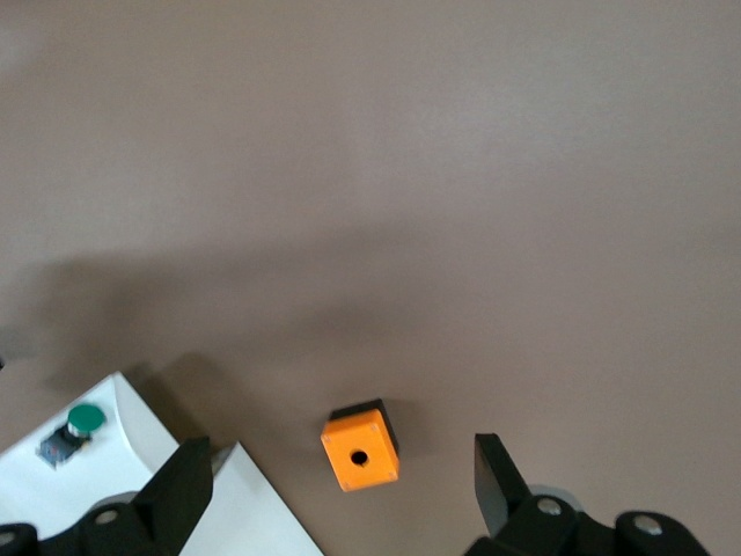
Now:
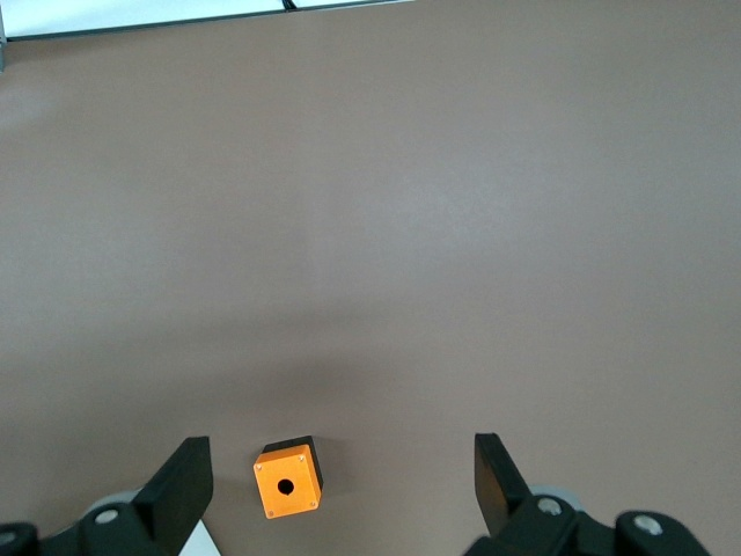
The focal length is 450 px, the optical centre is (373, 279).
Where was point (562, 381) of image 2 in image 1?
[681, 317]
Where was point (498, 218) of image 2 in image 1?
[593, 118]
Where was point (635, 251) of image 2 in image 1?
out of view
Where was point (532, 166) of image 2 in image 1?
[639, 39]
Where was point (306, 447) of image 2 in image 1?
[376, 413]
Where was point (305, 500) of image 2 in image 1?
[382, 471]
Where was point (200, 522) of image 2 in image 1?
[275, 496]
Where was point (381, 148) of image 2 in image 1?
[433, 44]
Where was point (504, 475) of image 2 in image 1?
on the gripper
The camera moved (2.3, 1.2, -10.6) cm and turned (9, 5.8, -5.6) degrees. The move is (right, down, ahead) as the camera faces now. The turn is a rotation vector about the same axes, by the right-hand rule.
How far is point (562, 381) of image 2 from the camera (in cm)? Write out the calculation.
Match in image 1: (681, 317)
Lens distortion: small
Without the rotation = (681, 317) rotated by (-9, -5.8, 5.6) degrees = (618, 412)
Shift in x = 618 − 562 = 56 px
Pixels from centre = 618 − 373 = 245 px
Depth = (focal length × move right − pixels from centre × move ahead) ÷ shift = (450 × 2.3 − 245 × (-10.6)) ÷ 56 = (1035 − (-2597)) ÷ 56 = 3632 ÷ 56 = 64.9 cm
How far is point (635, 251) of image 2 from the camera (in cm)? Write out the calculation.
Match in image 1: out of view, so can't triangulate
Estimated depth ≈ 62.3 cm
